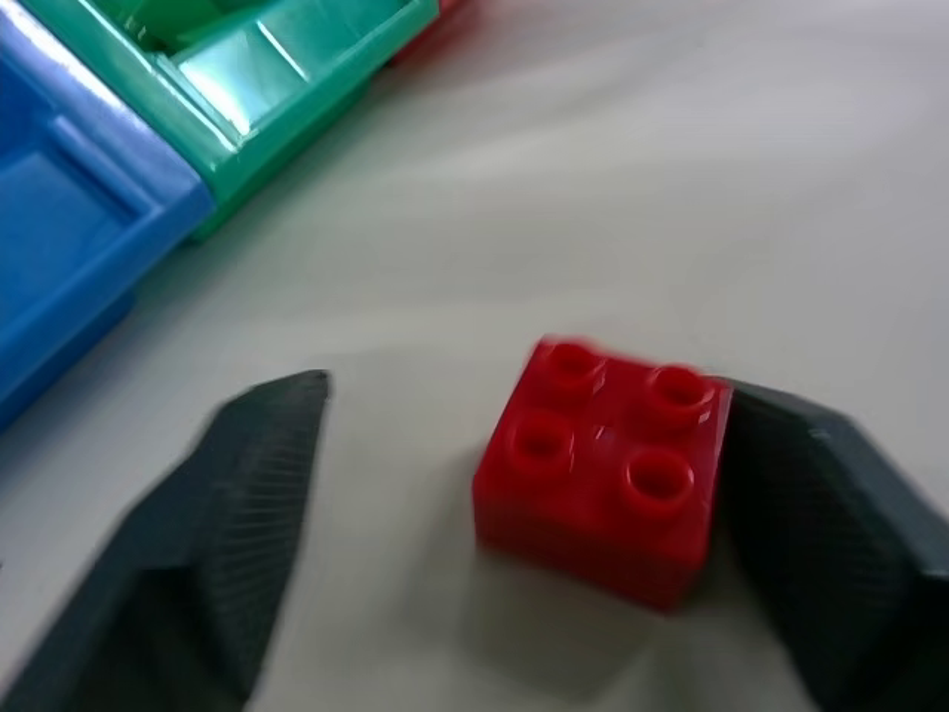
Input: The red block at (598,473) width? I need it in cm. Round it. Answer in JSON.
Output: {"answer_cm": 3}
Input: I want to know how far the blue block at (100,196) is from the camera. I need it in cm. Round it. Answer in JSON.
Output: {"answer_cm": 11}
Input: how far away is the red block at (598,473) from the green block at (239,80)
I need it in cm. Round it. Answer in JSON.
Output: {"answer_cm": 12}
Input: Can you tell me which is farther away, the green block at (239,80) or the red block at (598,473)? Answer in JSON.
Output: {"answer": "green block"}
